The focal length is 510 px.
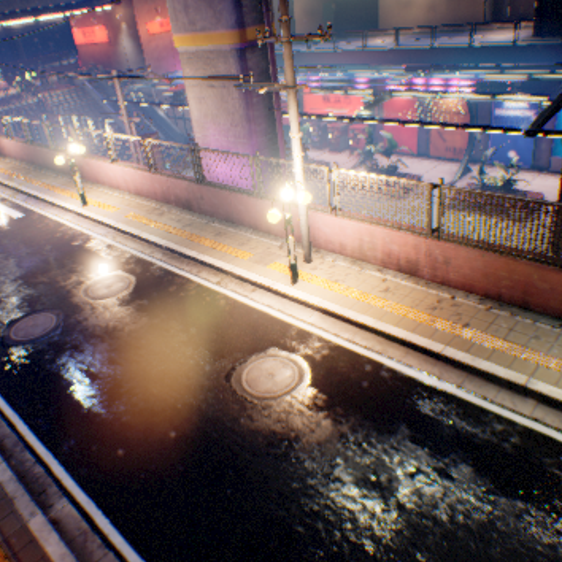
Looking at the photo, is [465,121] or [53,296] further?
[465,121]

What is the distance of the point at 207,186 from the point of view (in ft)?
49.5

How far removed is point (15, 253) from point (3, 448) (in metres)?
8.72

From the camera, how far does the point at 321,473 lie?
753 cm

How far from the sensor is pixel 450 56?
31.4 meters

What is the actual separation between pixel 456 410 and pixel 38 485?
6604mm

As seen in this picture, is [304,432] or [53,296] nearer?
[304,432]

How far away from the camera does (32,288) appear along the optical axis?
1332 cm

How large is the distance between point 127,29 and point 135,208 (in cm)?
3534

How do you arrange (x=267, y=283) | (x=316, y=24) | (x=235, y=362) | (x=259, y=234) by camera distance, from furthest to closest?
1. (x=316, y=24)
2. (x=259, y=234)
3. (x=267, y=283)
4. (x=235, y=362)

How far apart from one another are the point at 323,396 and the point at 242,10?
1045 cm

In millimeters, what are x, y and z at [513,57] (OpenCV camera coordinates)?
(13103, -12691, 29210)

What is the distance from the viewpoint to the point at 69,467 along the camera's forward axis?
8.02 m

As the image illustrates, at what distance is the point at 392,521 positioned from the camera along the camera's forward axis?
6827 mm

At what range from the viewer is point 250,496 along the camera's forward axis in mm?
7313

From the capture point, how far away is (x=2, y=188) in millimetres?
21672

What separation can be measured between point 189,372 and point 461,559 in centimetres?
536

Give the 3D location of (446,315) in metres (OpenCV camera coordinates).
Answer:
(3.17, 0.64, 10.12)

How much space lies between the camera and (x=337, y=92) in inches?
1000

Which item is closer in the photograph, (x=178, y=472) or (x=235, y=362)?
(x=178, y=472)

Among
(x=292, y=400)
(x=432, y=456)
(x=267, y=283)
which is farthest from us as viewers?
(x=267, y=283)

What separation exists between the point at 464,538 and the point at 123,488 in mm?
4713

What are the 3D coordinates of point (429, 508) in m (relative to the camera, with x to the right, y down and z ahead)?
(1.91, 2.96, 6.94)
